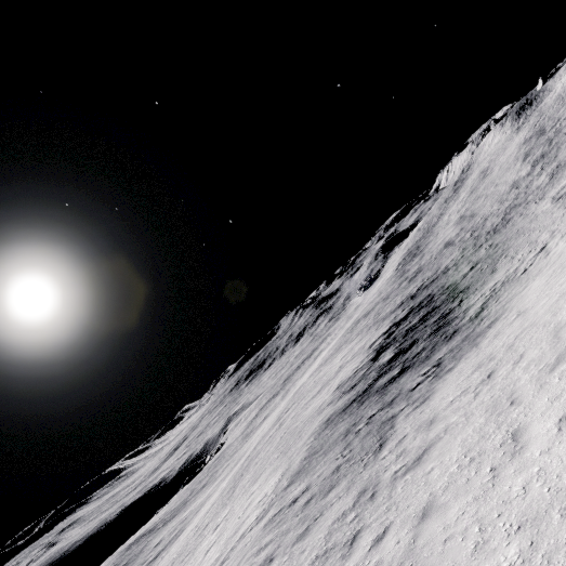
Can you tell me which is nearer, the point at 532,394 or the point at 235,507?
the point at 532,394

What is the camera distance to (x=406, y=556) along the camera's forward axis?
553 cm

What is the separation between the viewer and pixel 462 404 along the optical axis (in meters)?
9.59

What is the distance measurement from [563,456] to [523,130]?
96114mm

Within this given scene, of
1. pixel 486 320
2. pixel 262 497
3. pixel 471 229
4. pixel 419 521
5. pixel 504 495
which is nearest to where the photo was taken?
pixel 504 495

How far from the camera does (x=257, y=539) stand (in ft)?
40.3

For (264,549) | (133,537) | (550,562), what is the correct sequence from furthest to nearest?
(133,537)
(264,549)
(550,562)

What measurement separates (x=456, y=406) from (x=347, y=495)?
13.2 feet

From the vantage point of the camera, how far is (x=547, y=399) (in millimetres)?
6284

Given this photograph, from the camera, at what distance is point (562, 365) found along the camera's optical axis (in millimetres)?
6897

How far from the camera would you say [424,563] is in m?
5.06

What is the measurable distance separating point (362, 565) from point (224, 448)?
79823 millimetres

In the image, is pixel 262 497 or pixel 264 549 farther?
pixel 262 497

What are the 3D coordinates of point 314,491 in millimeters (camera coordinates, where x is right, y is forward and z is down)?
(1150, 12229, 7492)

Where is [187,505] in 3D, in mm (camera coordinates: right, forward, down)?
(-15068, 54944, 35655)

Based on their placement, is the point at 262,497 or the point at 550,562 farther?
the point at 262,497

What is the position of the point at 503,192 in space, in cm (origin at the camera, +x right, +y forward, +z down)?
(3271, 5066, -1334)

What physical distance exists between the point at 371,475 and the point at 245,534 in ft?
27.5

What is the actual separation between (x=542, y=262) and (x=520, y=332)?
29.7 feet

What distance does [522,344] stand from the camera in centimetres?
988

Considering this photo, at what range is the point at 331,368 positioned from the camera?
116 feet

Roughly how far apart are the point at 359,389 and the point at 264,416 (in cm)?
5528

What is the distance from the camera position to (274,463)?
21.6 metres
